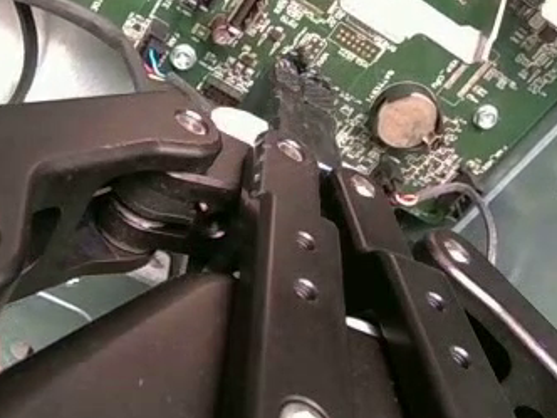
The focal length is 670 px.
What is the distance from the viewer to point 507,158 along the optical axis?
0.23 m

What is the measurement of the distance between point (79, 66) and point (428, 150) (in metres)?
0.12

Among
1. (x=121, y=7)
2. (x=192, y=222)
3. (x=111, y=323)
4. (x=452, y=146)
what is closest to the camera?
(x=111, y=323)

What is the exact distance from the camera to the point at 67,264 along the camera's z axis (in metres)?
0.10

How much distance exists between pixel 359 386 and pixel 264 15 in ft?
0.45

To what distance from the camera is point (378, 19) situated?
142 millimetres

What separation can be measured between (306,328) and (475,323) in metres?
0.05

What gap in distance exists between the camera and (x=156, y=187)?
111mm

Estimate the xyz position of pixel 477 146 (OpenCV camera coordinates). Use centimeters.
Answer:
(6.7, -2.1, 22.9)

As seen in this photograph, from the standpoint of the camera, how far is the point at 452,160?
23.1 cm

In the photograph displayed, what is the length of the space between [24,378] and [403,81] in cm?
17.3

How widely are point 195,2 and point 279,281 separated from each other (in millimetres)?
129

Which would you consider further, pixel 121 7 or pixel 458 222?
pixel 458 222

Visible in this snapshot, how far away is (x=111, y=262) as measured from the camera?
0.358 ft

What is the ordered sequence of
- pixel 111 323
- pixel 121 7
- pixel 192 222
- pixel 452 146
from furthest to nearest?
pixel 452 146, pixel 121 7, pixel 192 222, pixel 111 323

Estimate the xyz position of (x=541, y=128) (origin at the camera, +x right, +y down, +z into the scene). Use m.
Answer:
(0.087, -0.027, 0.224)

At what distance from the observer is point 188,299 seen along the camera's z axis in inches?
3.29

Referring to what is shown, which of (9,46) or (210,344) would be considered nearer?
(210,344)

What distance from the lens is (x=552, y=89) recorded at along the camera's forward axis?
21.8 cm

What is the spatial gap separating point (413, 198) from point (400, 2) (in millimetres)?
82

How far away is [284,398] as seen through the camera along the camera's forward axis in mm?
68

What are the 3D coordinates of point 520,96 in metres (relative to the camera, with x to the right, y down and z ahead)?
(0.079, -0.037, 0.219)

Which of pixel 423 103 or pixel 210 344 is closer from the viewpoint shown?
pixel 210 344
